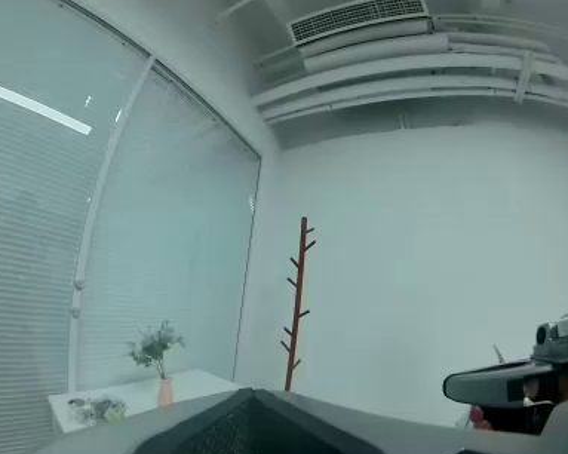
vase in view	true
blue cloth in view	false
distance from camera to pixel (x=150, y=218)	95.6 centimetres
